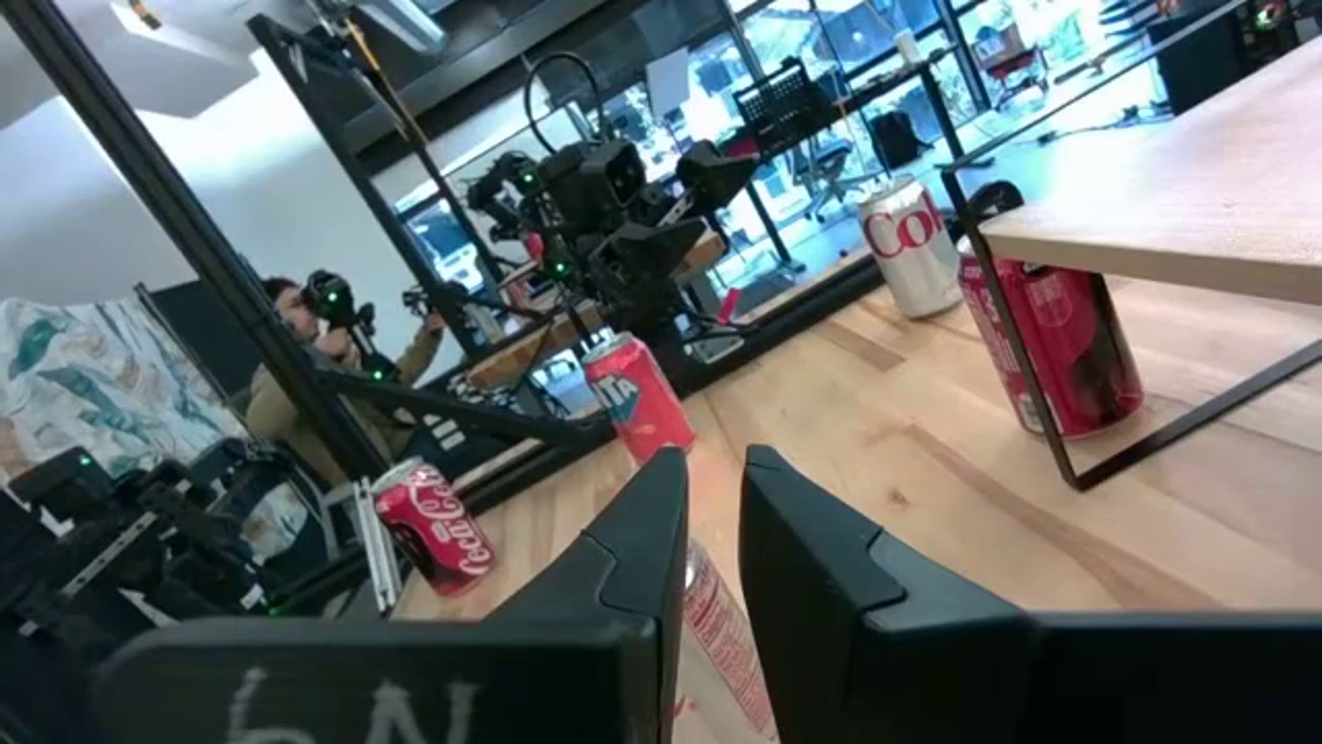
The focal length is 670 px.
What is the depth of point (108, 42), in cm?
237.5
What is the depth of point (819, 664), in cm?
7.6
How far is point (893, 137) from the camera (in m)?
2.901
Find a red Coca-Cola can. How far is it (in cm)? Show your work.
Pixel: (443, 544)
Edge pixels: (391, 469), (473, 583)
Span in the image = √((473 - 391)² + (583 - 469)²) = 140 px
Physical span ≈ 11.8 cm
Depth = focal length · physical span / span in the image = 670 · 11.8 / 140 = 56.5 cm
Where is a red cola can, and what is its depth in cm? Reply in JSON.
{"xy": [1058, 298], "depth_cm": 33.6}
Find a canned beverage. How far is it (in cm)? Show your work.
Pixel: (901, 224)
Edge pixels: (886, 191), (941, 309)
Span in the image = √((941 - 886)² + (309 - 191)²) = 130 px
Physical span ≈ 11.0 cm
Depth = focal length · physical span / span in the image = 670 · 11.0 / 130 = 56.7 cm
